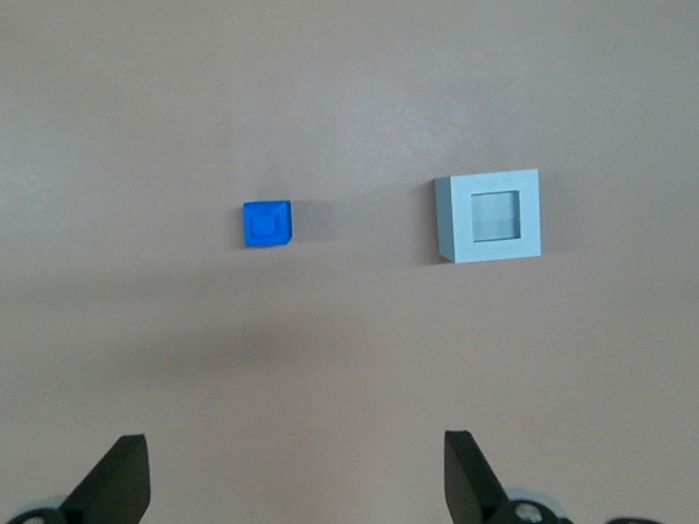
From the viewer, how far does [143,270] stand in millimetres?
593

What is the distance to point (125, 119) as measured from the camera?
56.7cm

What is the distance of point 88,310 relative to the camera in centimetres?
59.7

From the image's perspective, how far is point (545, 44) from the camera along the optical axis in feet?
1.882

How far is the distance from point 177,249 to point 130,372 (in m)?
0.167

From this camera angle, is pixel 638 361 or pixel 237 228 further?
pixel 638 361

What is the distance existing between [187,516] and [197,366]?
205mm

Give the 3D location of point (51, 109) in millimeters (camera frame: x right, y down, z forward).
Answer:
(-346, -177, 562)

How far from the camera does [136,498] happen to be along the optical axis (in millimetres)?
133

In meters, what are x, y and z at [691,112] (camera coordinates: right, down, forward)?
(0.399, -0.175, 0.591)

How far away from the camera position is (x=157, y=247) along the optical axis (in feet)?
1.936

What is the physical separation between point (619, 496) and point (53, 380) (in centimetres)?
73.7

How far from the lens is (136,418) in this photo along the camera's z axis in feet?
2.030

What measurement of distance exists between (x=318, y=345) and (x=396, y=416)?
0.135m

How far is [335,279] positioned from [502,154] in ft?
0.806

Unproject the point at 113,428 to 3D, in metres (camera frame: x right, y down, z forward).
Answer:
(-0.299, 0.211, 0.620)

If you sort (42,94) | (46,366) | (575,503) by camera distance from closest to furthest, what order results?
(42,94)
(46,366)
(575,503)

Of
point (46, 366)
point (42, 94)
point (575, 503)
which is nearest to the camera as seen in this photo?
point (42, 94)

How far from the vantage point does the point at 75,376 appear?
609mm

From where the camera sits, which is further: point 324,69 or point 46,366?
point 46,366

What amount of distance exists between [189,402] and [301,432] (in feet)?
0.475

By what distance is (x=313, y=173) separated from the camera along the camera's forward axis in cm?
58.5

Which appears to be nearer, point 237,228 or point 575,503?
point 237,228
